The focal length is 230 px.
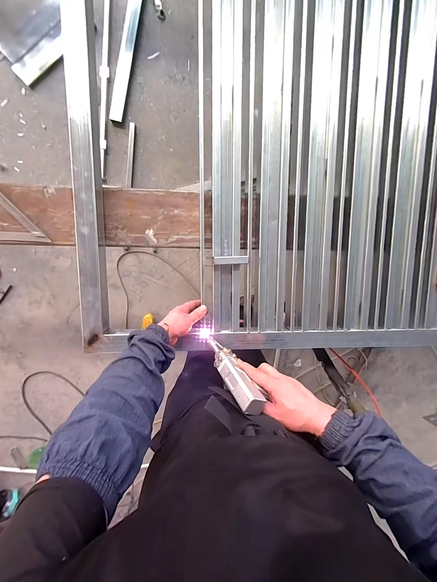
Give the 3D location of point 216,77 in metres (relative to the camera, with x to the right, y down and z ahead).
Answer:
(-0.004, -0.501, 0.533)

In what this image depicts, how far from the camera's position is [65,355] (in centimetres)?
127.4

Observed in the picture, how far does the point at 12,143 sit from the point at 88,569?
5.173 feet

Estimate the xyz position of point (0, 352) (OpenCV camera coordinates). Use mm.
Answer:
(-1161, 325, 1212)

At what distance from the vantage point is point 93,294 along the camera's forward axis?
0.564m

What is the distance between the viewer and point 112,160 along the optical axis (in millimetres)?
1164

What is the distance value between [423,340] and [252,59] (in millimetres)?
852

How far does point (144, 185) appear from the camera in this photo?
1.204 metres

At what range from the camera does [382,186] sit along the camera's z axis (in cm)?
59.1

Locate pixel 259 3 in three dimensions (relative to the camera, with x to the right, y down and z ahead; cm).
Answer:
(9.2, -64.7, 51.2)

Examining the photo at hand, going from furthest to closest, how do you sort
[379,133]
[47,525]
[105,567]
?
[379,133] > [47,525] > [105,567]

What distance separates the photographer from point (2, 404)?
4.138ft

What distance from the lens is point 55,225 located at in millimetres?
580

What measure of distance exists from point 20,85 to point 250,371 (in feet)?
5.314

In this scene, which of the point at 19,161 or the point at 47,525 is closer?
the point at 47,525

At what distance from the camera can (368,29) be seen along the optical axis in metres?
0.547

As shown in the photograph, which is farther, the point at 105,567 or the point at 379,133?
the point at 379,133

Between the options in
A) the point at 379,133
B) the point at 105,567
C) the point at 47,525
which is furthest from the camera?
the point at 379,133

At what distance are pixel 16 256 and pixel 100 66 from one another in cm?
101.5

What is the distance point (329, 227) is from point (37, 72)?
153.1 cm

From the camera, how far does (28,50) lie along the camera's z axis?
108.5 cm

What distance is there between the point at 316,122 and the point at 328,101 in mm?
59
